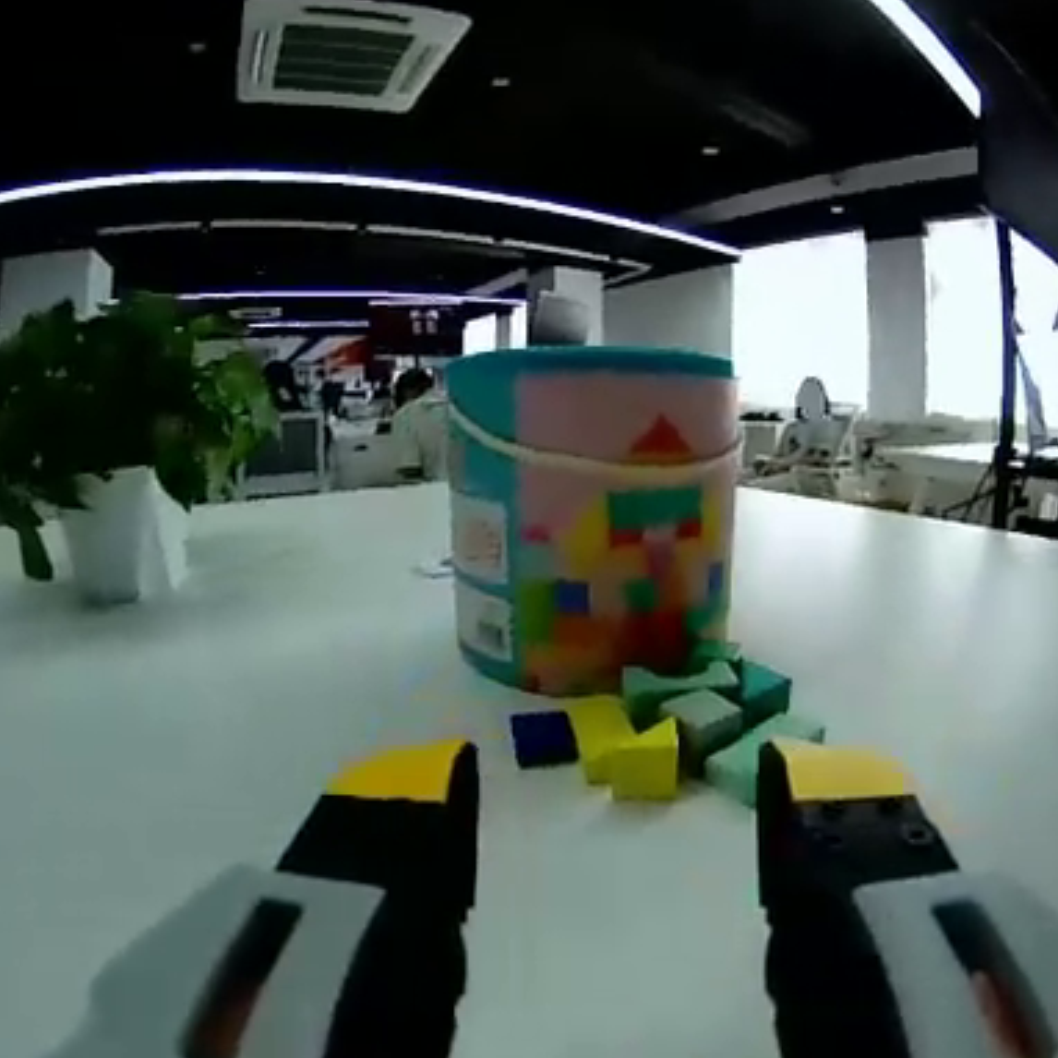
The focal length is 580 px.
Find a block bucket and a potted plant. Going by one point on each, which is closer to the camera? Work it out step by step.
Block bucket: at (594, 513), depth: about 31.4 cm
Potted plant: at (109, 444), depth: about 35.7 cm
Compare the depths: 31.4 < 35.7
Answer: block bucket
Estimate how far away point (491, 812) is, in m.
0.226
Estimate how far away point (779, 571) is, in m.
0.585
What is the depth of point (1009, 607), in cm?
44.0
